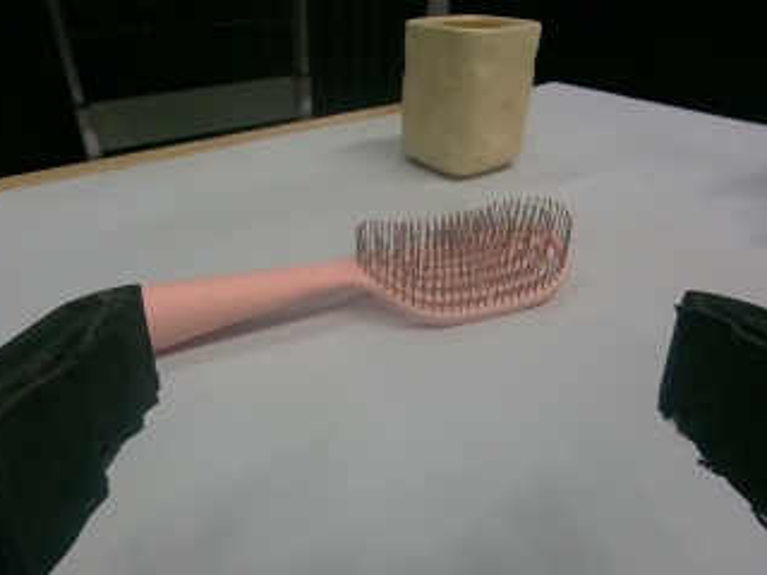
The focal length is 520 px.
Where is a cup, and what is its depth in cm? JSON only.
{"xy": [470, 53], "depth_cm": 36.1}
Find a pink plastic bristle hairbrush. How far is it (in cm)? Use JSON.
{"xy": [468, 267], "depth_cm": 27.6}
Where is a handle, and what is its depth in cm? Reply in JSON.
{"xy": [192, 305], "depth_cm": 23.1}
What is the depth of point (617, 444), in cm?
19.5
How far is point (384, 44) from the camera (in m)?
2.244
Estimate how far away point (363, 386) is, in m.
0.221
